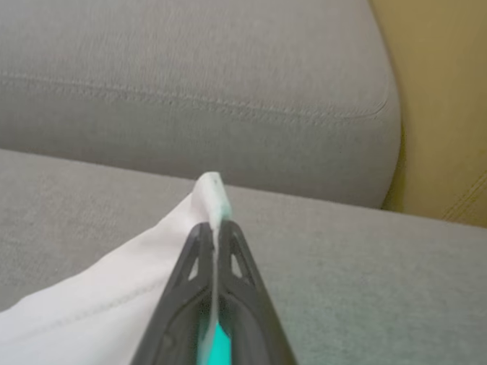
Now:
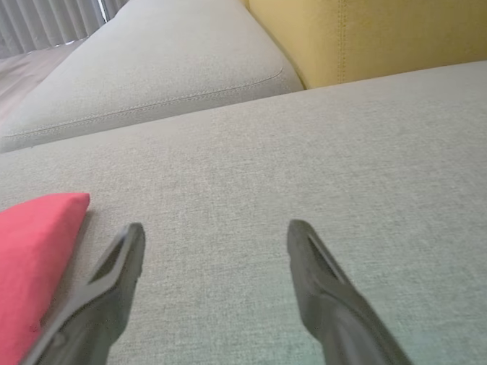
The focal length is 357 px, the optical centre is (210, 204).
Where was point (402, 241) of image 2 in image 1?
out of view
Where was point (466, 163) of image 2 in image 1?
out of view
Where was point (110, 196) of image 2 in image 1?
out of view
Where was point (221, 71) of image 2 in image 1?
[285, 72]
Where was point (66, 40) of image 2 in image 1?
out of view
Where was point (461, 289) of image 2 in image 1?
out of view
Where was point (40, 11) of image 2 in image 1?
out of view
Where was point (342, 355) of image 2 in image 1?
on the gripper
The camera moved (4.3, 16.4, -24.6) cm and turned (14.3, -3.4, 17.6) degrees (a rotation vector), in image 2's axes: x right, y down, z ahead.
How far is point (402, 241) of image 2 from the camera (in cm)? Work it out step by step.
In image 1: out of view, so can't triangulate
Estimated depth ≈ 18.5 cm
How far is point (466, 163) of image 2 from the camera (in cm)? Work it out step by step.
In image 1: out of view, so can't triangulate
Estimated depth ≈ 22.4 cm
